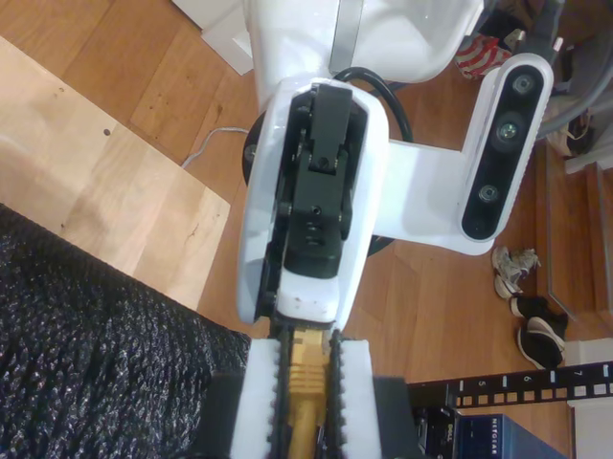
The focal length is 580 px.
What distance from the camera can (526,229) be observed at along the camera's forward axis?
3273 mm

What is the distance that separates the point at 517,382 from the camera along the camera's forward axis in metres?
0.541

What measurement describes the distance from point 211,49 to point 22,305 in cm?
174.3

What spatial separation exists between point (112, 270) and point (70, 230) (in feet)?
0.378

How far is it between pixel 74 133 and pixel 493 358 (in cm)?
253.4

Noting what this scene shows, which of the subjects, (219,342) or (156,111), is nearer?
(219,342)

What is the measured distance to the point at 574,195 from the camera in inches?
140.38

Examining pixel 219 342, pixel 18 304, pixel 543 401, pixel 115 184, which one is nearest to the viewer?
pixel 18 304

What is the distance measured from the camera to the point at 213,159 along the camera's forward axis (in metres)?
1.918

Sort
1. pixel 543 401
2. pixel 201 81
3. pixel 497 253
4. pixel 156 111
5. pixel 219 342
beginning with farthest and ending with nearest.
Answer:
1. pixel 497 253
2. pixel 201 81
3. pixel 156 111
4. pixel 219 342
5. pixel 543 401

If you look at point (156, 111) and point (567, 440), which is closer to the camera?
point (156, 111)

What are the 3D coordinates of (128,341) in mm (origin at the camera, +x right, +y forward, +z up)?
(-160, 508, -99)

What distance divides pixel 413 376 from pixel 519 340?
0.908 metres

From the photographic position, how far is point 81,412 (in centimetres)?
46.7

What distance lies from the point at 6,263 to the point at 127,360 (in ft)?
0.415

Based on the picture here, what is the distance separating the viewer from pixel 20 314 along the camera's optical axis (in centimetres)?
44.9

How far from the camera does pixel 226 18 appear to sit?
1.948 meters

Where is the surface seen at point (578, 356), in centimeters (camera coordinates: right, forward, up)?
(137.8, 305.3, -67.1)

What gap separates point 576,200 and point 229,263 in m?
2.570

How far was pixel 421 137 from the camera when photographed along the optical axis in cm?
281.1

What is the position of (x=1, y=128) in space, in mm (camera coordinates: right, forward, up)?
(-307, 579, 97)

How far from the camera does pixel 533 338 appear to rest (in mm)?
2948

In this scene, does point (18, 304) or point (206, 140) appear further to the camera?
point (206, 140)
